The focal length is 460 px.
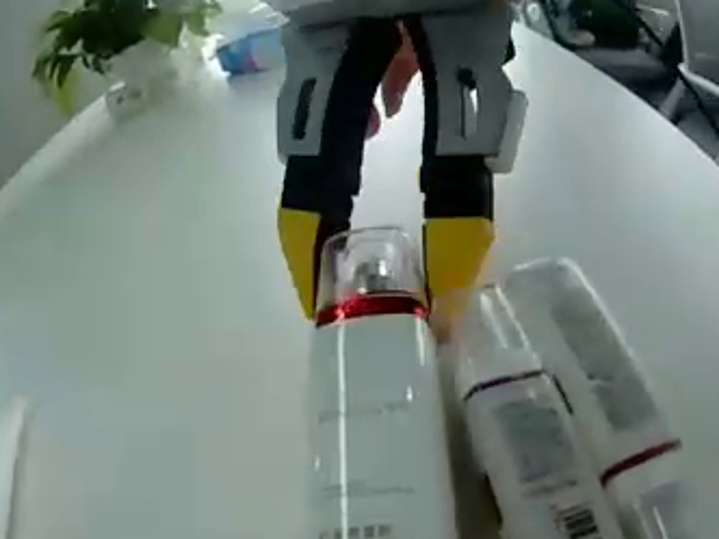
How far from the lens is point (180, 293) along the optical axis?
0.808ft

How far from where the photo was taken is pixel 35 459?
18.6cm

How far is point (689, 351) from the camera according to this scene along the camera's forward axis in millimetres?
141

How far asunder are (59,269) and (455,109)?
13.80 inches

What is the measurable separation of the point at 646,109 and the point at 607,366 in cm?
29.7

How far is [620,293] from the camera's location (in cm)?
17.0

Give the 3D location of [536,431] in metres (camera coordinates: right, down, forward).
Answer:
(0.045, 0.040, 0.105)

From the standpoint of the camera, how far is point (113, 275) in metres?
0.291

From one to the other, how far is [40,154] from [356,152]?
116.6 cm

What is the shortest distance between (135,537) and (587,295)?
0.611 feet

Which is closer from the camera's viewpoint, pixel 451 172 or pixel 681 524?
pixel 681 524

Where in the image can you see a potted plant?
[120,11]

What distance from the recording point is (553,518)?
0.089 m

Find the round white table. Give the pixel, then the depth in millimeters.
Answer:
(152, 336), 225 millimeters

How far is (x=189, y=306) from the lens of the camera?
0.770 ft

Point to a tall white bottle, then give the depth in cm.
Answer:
(373, 488), 9.6 cm

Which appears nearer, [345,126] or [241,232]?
[345,126]

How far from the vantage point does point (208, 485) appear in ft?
0.492

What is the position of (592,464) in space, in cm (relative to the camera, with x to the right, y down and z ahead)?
(5.8, 4.5, 9.5)

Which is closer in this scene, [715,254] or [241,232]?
[715,254]
